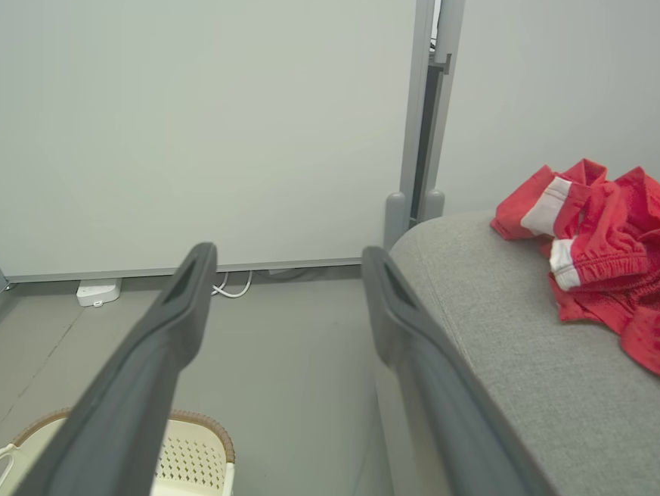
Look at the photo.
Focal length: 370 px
distance from camera to the surface at column 92, row 195? No need to be exact. Write numbers in words.
seven hundred thirty millimetres
What's the depth to the surface at column 258, row 428? No need to be exact. Write numbers in words.
six hundred twenty millimetres
Has the surface at column 97, row 101 got more than 300 millimetres of space between it and the camera? Reply YES or NO.
YES
Tell me: the surface at column 135, row 428 or the surface at column 345, row 479, which is nearer the camera?
the surface at column 135, row 428
